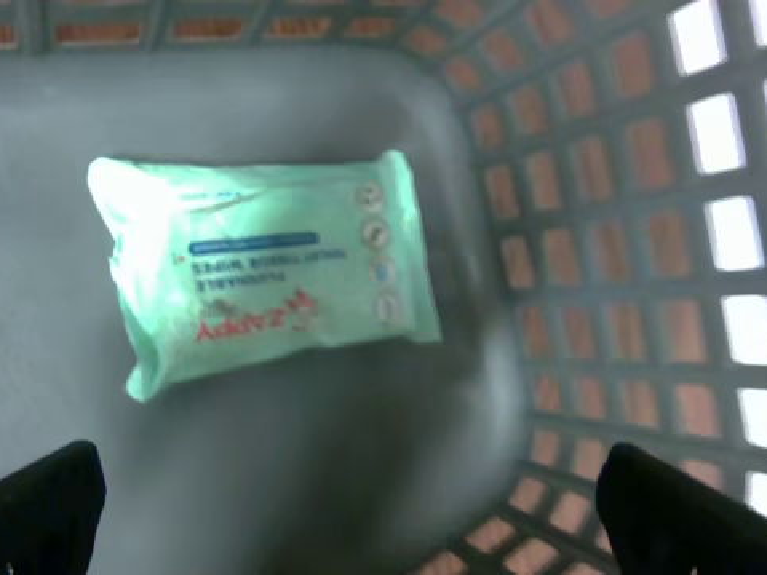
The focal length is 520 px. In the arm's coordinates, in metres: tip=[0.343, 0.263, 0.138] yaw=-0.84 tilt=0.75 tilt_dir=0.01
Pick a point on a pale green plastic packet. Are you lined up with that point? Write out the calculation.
Pale green plastic packet: at (267, 262)
Going straight down, the gripper lands at: (184, 397)
Error right in the picture ≈ 0.022 m
Error up in the picture ≈ 0.050 m
Picture right, in the arm's axes = (cos(yaw), sin(yaw)) = (cos(-0.84), sin(-0.84)) = (0.667, -0.745)
Picture up, in the arm's axes = (-sin(yaw), cos(yaw)) = (0.745, 0.667)
Move = error right · picture right + error up · picture up = 0.022 · (0.667, -0.745) + 0.050 · (0.745, 0.667) = (0.052, 0.017) m
New position = tip + move = (0.343, 0.263) + (0.052, 0.017) = (0.395, 0.280) m
Length of the move = √(0.052² + 0.017²) = 0.055 m
Lined up (within 0.02 m)? 0.055 ≥ 0.02, so no
